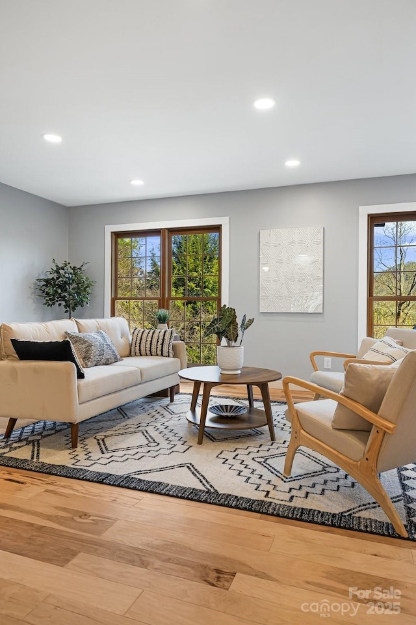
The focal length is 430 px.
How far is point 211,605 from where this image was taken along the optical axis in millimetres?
1449

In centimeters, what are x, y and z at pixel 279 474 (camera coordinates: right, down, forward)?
(43, 98, 260)

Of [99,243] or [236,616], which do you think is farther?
[99,243]

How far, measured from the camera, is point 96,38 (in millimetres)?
2475

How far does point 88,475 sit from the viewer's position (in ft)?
8.36

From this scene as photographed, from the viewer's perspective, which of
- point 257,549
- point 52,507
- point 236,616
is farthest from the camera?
point 52,507

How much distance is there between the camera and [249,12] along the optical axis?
2248mm

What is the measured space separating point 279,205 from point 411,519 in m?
4.11

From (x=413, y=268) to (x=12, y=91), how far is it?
442cm

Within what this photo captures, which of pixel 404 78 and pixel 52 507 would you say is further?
pixel 404 78

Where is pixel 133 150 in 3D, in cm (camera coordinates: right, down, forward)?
(-74, -160, 421)

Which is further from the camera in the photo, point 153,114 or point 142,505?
point 153,114

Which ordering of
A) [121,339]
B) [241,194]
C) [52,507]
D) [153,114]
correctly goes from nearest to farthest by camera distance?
[52,507] < [153,114] < [121,339] < [241,194]

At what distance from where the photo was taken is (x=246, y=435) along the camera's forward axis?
3426 millimetres

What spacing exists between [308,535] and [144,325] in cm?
464

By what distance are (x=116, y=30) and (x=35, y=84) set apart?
91 cm

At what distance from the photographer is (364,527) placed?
197 cm

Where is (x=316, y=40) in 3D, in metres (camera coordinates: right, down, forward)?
(0.63, -1.58, 2.47)

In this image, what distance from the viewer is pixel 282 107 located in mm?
3293

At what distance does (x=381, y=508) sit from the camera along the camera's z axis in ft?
6.81

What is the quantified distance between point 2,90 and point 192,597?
3365 millimetres

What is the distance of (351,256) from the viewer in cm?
508

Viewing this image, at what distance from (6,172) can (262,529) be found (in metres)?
4.70
